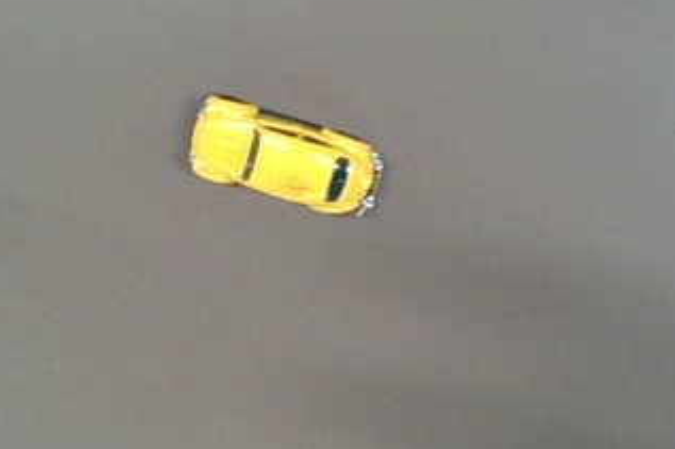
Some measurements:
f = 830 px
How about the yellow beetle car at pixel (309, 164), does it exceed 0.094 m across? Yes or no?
No.
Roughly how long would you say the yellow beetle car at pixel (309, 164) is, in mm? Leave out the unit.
108
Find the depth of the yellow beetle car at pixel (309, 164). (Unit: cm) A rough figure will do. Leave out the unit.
45
